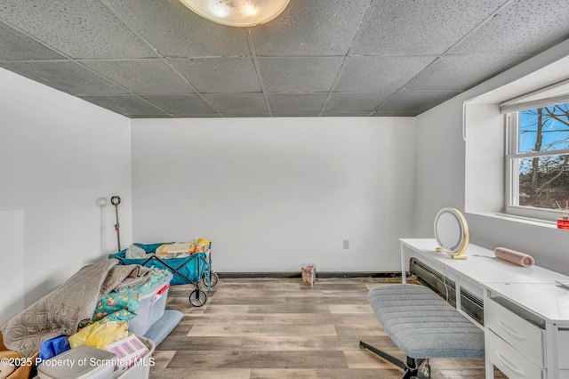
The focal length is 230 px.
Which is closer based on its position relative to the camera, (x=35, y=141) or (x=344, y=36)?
(x=344, y=36)

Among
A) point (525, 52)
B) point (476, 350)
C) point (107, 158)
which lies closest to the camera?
point (476, 350)

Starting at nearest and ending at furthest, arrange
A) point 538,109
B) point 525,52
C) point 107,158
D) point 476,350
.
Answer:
1. point 476,350
2. point 525,52
3. point 538,109
4. point 107,158

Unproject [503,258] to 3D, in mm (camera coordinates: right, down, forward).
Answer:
(1474, 463, 1566)

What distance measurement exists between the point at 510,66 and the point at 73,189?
3.92 metres

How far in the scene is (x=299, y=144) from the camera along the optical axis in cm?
310

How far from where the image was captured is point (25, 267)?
1885 mm

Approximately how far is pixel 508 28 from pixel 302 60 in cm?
117

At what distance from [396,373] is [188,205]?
2.78 meters

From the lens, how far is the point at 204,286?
288 centimetres

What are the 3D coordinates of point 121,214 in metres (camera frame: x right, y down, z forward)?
(-2.08, 0.32, 2.97)

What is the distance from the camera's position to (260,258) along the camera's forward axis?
3131 mm

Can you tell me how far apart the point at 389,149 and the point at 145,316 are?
3199 mm

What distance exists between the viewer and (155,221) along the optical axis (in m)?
3.13

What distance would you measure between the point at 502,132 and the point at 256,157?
255 cm

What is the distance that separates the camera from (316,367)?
1.64 meters

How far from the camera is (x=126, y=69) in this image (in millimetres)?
1755

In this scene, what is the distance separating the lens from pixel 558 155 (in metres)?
1.68

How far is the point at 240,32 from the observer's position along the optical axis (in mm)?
1328

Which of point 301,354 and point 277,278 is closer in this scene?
point 301,354

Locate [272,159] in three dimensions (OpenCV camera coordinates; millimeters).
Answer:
(-160, -397, 3105)

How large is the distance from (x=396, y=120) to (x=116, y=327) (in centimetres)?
351

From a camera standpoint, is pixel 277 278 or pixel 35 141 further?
pixel 277 278
